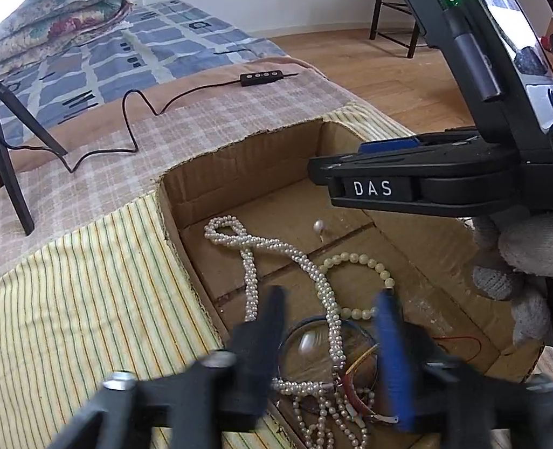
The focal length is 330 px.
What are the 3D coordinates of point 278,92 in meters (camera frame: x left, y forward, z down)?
(0.001, 0.460, -0.192)

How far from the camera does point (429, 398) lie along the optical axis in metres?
0.062

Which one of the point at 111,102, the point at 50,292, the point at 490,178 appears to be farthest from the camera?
the point at 111,102

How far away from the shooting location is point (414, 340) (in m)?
0.082

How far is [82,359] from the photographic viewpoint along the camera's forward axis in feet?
0.672

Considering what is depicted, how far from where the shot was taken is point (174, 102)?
447 millimetres

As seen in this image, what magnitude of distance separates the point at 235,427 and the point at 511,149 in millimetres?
113

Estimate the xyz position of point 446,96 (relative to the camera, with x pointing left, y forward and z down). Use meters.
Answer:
(-0.710, 1.212, -0.553)

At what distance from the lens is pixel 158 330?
22.4 cm

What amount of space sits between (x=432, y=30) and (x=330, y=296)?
0.178 m

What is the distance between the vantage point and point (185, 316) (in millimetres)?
232

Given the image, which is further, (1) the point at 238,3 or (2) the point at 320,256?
(1) the point at 238,3

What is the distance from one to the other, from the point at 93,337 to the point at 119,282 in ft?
0.169

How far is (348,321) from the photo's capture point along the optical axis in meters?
0.219

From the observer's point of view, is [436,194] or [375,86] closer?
[436,194]

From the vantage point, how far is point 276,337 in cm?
9.3

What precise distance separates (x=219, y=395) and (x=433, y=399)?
49 millimetres

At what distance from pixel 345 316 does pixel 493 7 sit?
206 mm

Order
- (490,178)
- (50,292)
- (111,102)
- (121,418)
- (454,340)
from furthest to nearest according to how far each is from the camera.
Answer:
1. (111,102)
2. (50,292)
3. (454,340)
4. (490,178)
5. (121,418)

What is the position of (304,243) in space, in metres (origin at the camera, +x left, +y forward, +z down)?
(-0.022, 0.270, 0.016)

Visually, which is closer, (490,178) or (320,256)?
(490,178)

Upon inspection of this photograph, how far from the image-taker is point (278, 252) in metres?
0.263

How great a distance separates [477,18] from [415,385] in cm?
11.2
